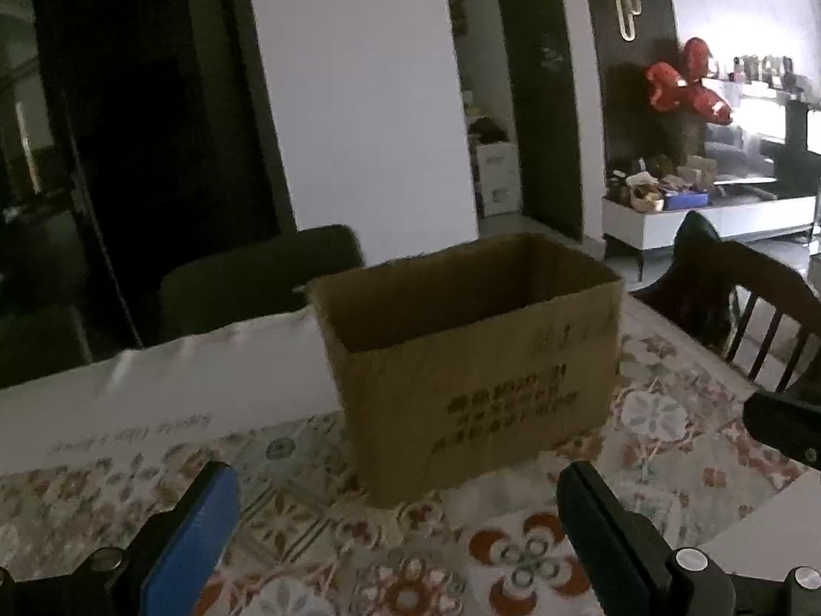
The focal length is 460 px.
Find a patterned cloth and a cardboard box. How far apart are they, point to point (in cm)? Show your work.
Patterned cloth: at (326, 582), depth: about 30.5 cm
Cardboard box: at (471, 356), depth: about 30.7 cm
Gap in the image plane: about 19.6 cm
Depth gap = 30.7 - 30.5 = 0.2 cm
Distance = sqrt(gap in the image plane^2 + depth gap^2) = sqrt(19.6^2 + 0.2^2) = 19.6 cm
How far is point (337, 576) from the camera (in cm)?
30.7
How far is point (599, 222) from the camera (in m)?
2.523
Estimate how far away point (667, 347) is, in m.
0.484
